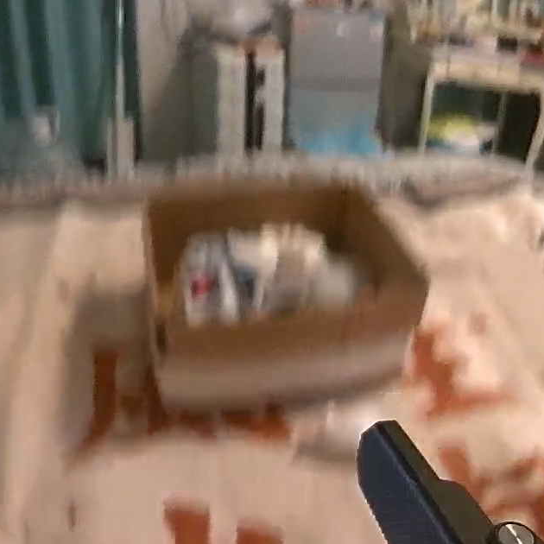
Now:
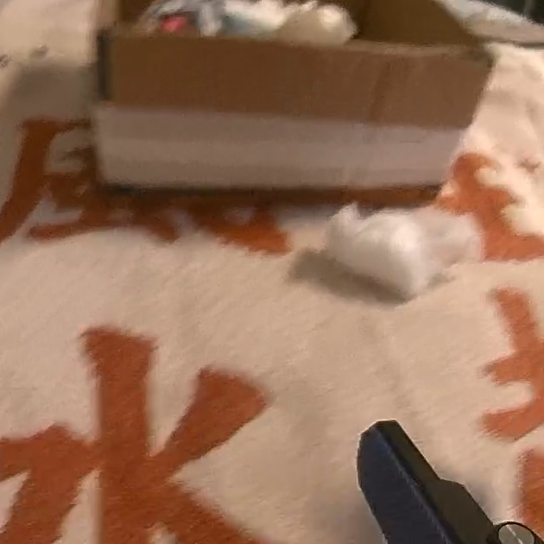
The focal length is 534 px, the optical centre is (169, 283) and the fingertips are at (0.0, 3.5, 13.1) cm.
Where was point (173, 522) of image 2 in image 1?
out of view
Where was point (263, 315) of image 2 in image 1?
[277, 486]
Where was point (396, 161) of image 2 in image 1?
[364, 364]
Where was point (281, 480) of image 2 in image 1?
out of view
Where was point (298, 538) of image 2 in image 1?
out of view
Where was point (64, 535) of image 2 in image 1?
out of view
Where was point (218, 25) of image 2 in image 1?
[234, 292]
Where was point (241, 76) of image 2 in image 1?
[251, 341]
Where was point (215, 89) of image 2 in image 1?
[233, 343]
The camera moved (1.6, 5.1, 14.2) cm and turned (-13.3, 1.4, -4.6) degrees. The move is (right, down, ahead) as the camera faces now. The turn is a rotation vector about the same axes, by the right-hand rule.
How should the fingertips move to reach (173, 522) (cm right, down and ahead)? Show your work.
Match in image 1: out of view, so can't triangulate
Estimated depth ≈ 19.3 cm
Right of the camera ≈ 0.2 cm
Down from the camera ≈ 9.3 cm
From the fingertips = (right, down, depth) - fingertips = (0.2, 9.3, 19.3) - (0.0, 3.5, 13.1) = (0.2, 5.8, 6.2) cm
Between the fingers? no
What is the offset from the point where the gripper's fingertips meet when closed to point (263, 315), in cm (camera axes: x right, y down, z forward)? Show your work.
Match in image 1: (277, 486)
Lens distortion: too large to triangulate
Estimated depth ≈ 25.4 cm
Right of the camera = (x - centre x) × depth / focal length = (263 - 169) × 25.4 / 534 = 4.5 cm
Down from the camera = (y - centre y) × depth / focal length = (315 - 283) × 25.4 / 534 = 1.5 cm
From the fingertips = (right, down, depth) - fingertips = (4.5, 1.5, 25.4) - (0.0, 3.5, 13.1) = (4.5, -2.0, 12.3) cm
Between the fingers? no
